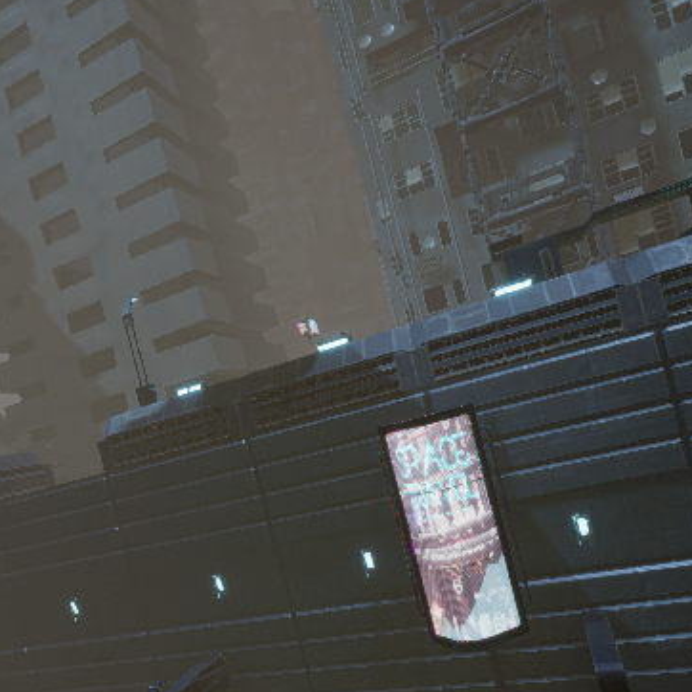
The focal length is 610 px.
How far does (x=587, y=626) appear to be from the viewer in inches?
620

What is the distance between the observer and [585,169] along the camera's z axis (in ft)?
94.4

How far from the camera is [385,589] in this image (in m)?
18.5

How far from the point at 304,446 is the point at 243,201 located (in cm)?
3272

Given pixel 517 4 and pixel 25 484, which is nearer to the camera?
pixel 25 484

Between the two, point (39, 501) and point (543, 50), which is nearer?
point (39, 501)

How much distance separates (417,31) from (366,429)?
23.6 meters

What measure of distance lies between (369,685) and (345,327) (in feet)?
168

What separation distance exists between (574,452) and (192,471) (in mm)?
11917

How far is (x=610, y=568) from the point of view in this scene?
55.9 feet

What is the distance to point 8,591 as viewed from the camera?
22.2 metres

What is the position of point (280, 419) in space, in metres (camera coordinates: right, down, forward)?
(-2.22, 2.51, 19.89)

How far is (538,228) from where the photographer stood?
30.3 metres

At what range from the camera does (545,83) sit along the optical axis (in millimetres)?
29666

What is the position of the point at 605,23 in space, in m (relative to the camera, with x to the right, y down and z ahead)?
(11.12, -13.74, 31.66)

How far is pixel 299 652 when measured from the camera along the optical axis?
18.9 meters

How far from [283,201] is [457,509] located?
53.8 meters

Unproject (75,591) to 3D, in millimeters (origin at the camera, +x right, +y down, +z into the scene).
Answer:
(-10562, 9574, 21581)

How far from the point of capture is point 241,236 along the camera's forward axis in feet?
150

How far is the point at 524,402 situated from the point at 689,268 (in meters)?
5.07

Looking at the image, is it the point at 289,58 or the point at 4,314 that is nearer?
the point at 4,314

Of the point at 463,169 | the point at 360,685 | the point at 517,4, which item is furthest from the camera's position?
the point at 463,169

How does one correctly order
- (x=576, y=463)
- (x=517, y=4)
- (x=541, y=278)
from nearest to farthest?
(x=576, y=463), (x=541, y=278), (x=517, y=4)
